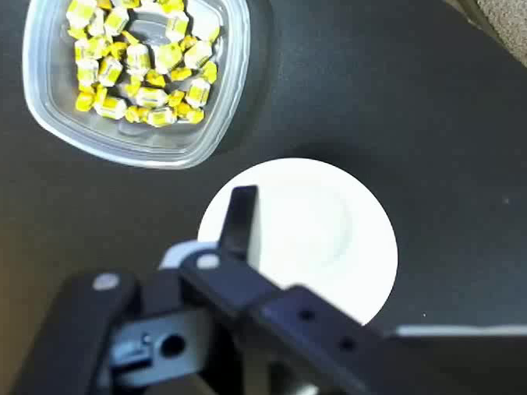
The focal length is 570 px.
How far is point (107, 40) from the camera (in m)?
0.497
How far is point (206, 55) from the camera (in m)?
0.492
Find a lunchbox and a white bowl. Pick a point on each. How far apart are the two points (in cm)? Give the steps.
Lunchbox: at (238, 54), depth ≈ 44.4 cm
White bowl: at (325, 218), depth ≈ 50.8 cm
Gap across the image ≈ 15.1 cm
Depth gap = 50.8 − 44.4 = 6.4 cm
Total distance = √(gap across the image² + depth gap²) = √(15.1² + 6.4²) = 16.4 cm
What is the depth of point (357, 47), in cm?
49.4
